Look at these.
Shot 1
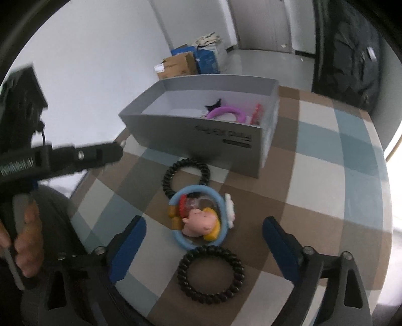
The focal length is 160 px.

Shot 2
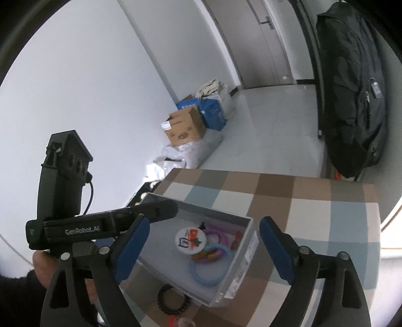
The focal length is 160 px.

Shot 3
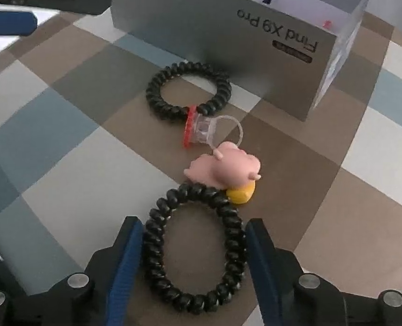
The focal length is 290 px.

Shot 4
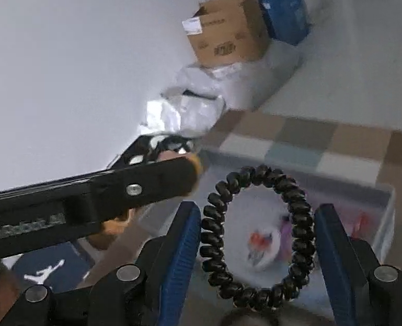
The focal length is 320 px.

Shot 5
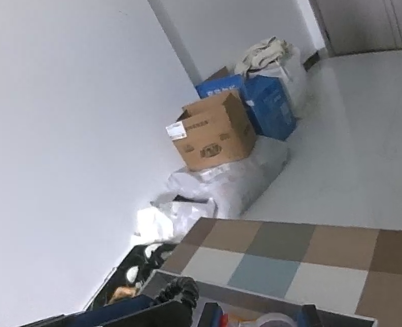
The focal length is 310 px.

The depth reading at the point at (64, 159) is 0.983 m.
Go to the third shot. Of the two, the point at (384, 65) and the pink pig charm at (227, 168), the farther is the point at (384, 65).
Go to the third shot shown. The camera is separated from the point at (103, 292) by 0.074 m.
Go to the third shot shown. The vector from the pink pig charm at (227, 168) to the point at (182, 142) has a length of 0.041 m.
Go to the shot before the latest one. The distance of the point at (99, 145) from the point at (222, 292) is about 1.065 m.
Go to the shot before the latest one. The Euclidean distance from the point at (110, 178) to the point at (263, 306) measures 0.077 m.
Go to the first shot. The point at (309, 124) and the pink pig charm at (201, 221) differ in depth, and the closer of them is the pink pig charm at (201, 221).
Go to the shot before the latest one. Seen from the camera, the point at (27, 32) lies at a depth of 0.833 m.
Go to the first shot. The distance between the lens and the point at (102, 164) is 0.108 m.
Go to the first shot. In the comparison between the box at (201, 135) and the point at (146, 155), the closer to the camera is the box at (201, 135).
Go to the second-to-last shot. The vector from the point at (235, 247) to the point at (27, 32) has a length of 0.921 m.
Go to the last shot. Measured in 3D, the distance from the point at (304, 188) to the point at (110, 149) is 0.695 m.
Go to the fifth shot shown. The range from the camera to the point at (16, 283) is 0.826 m.
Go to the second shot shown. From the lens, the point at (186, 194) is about 0.304 m away.
